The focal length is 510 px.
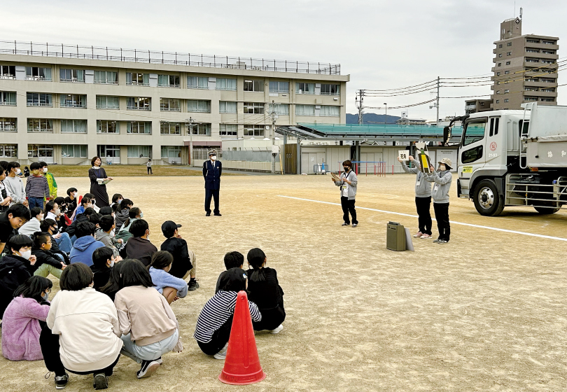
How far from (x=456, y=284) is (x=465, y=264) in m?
1.50

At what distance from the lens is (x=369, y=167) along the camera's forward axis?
5294 centimetres

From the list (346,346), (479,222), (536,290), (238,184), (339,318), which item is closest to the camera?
(346,346)

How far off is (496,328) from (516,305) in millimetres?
1095

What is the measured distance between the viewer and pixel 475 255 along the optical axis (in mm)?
9852

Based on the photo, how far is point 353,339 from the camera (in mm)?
5375

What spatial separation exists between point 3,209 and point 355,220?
8271 millimetres

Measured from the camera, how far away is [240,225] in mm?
14047

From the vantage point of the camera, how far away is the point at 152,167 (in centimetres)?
6431

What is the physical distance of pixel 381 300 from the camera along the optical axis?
6.85 m

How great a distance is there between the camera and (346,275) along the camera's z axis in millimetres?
8289

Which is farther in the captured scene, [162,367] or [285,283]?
[285,283]

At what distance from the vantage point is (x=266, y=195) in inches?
975

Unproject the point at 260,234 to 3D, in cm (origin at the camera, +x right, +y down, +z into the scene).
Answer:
(-55, 93, 1252)

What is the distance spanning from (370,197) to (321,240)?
12.5 meters

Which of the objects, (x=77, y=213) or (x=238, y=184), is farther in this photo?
(x=238, y=184)

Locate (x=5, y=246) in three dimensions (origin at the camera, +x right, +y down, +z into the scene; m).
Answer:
(-3.72, 0.67, 6.88)

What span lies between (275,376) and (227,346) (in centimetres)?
70

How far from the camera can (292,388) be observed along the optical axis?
13.8ft

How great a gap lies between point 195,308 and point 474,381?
3.55 metres

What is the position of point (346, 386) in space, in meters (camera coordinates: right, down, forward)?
(0.52, 1.57, 4.25)

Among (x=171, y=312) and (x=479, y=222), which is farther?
(x=479, y=222)

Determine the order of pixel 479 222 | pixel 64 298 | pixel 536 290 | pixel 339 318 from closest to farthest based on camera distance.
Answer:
pixel 64 298 → pixel 339 318 → pixel 536 290 → pixel 479 222
